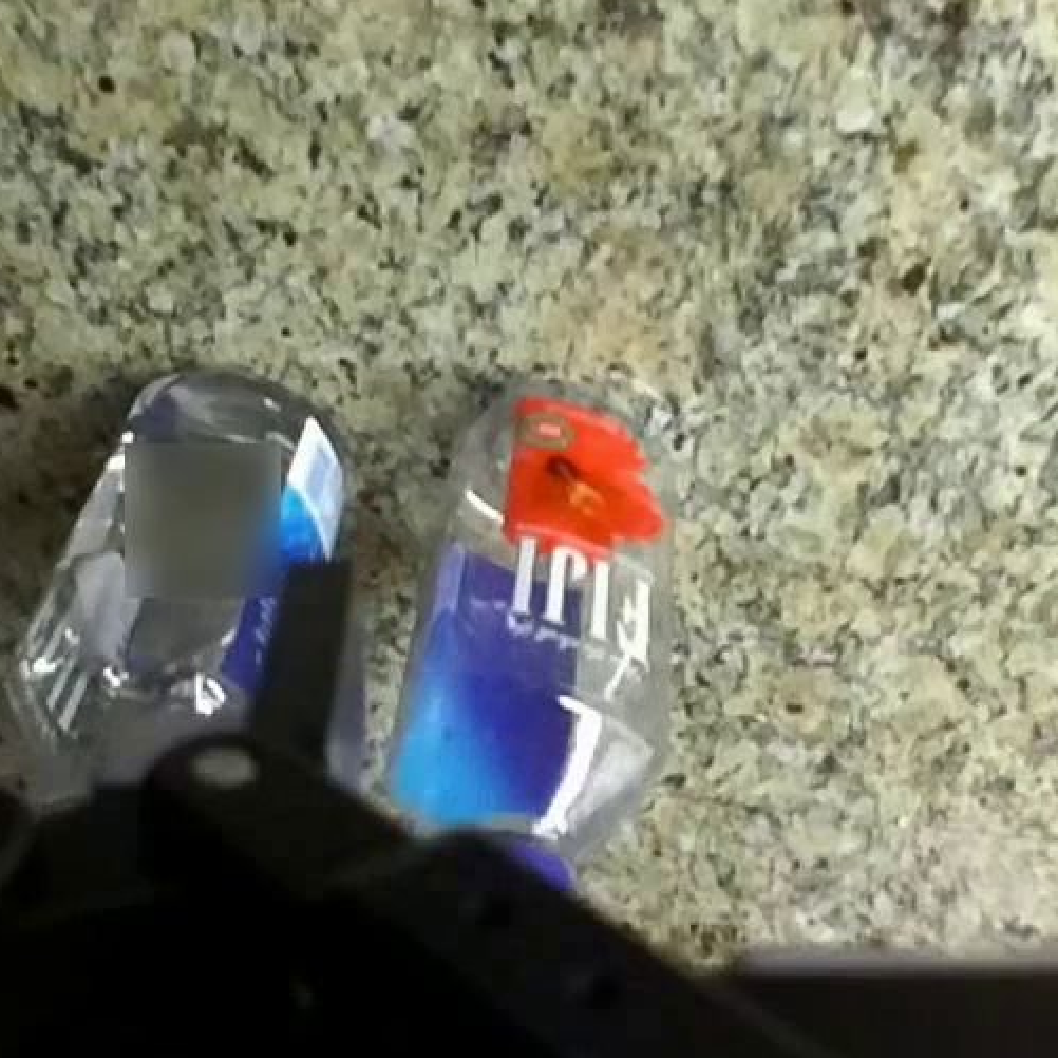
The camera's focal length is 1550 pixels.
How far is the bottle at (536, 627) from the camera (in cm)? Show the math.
Physical span ≈ 6.8 cm
Opposite edges: (420, 602), (667, 657)
Apparent span = √((667 − 420)² + (657 − 602)²) = 253 px
Distance = focal length × physical span / apparent span = 1550 × 6.8 / 253 = 41.7 cm
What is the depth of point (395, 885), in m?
0.095
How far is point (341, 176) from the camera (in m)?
0.426
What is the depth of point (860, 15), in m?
0.384
